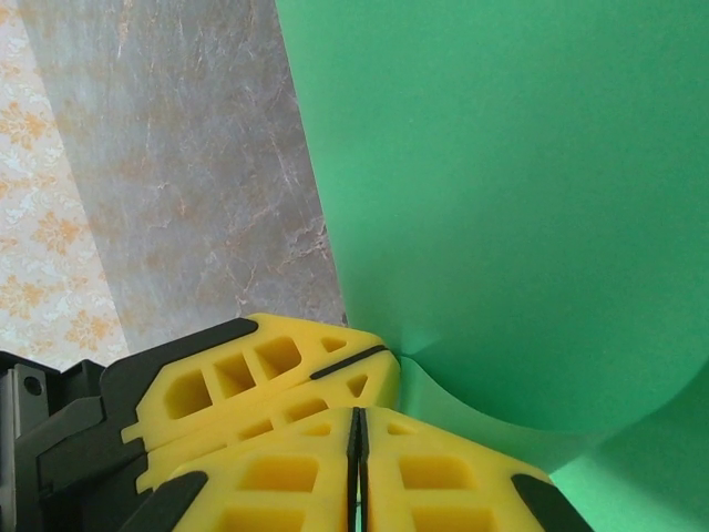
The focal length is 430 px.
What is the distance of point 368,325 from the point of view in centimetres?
12.7

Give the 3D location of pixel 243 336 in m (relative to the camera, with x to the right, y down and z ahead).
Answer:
(-0.031, 0.020, 0.115)

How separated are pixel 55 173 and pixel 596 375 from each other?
696mm

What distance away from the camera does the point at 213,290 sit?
0.234m

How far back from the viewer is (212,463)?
0.065m

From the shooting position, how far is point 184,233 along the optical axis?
0.246 meters

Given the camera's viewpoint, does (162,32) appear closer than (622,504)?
No

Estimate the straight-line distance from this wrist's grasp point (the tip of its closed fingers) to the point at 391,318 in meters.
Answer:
0.033

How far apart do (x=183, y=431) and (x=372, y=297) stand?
0.058 meters

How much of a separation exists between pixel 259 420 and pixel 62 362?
2.058 feet

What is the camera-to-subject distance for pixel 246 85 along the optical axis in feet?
0.484

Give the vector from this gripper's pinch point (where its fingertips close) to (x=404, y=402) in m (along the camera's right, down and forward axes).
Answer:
(0.013, 0.005, 0.030)

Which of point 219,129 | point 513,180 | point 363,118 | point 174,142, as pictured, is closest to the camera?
point 513,180

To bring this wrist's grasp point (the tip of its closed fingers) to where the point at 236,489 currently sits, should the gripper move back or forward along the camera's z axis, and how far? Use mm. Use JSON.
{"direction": "back", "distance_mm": 34}

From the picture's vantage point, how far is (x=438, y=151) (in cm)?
9.1

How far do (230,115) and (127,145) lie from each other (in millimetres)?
171

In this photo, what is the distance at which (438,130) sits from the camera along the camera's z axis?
0.090 metres

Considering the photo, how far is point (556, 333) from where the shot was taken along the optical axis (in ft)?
0.268

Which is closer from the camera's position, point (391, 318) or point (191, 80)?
point (391, 318)

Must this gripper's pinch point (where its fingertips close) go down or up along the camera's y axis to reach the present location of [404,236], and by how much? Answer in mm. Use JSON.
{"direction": "up", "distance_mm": 41}

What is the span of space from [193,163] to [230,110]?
5.5cm

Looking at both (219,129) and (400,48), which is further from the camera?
(219,129)

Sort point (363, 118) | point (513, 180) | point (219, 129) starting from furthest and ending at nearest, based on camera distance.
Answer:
point (219, 129) → point (363, 118) → point (513, 180)

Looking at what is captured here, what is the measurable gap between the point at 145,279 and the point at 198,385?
0.951ft

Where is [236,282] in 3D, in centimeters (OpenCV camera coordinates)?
(-5.8, 0.9, 20.4)

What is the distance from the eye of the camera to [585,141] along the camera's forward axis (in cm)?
6.9

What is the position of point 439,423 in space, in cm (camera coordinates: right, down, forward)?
(2.1, 4.3, 11.5)
